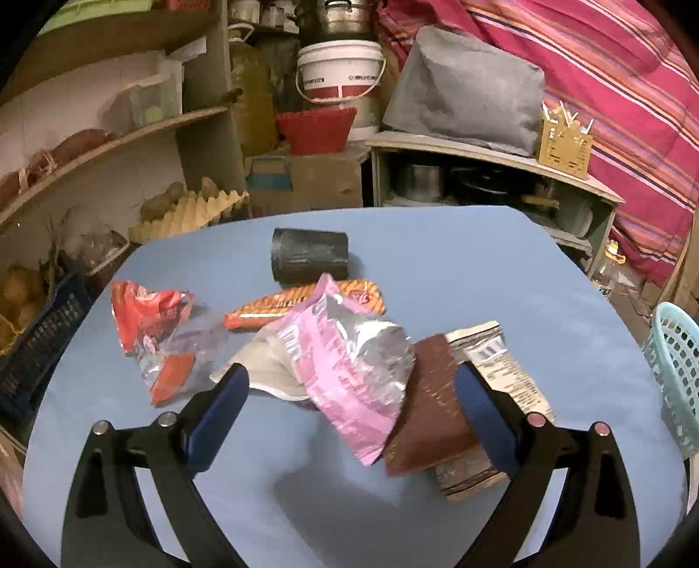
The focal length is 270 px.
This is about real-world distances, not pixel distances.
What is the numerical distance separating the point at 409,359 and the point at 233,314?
16.3 centimetres

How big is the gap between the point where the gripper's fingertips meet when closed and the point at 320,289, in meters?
0.058

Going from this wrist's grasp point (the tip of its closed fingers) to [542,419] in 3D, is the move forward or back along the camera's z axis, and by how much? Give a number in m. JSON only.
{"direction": "back", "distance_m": 0.069}

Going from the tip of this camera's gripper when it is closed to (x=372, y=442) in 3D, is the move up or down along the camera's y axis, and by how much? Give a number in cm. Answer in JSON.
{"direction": "down", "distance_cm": 5.3}

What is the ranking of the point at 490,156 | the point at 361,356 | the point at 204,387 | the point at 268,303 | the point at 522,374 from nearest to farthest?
1. the point at 361,356
2. the point at 522,374
3. the point at 204,387
4. the point at 268,303
5. the point at 490,156

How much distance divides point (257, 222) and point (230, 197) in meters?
0.373

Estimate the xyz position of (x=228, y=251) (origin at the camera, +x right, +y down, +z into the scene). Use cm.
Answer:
(-16.6, -4.9, 33.9)

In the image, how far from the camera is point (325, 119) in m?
0.596

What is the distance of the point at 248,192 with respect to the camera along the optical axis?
0.716 metres

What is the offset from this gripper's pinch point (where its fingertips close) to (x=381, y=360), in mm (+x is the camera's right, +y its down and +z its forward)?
(17, 4, 8)

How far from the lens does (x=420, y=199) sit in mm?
780

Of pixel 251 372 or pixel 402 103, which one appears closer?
pixel 251 372

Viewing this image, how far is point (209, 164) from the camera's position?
0.667 meters

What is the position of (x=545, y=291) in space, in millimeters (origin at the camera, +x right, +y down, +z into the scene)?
(221, 5, 248)

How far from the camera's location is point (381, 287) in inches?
10.62

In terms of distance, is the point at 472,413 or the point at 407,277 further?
the point at 407,277

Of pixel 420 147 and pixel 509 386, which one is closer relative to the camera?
pixel 509 386

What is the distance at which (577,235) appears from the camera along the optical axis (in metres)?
0.602

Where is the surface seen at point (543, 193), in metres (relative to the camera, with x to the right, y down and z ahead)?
(0.647, -0.313, 0.689)

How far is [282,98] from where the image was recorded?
79.7cm

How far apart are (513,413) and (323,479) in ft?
0.406

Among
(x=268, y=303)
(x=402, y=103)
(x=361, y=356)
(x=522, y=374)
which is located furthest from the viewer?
(x=402, y=103)

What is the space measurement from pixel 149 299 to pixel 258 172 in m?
0.571

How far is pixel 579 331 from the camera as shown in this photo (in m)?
0.198

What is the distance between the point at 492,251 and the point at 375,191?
1.592 ft

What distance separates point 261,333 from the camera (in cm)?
20.6

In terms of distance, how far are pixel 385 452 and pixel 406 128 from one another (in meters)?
0.888
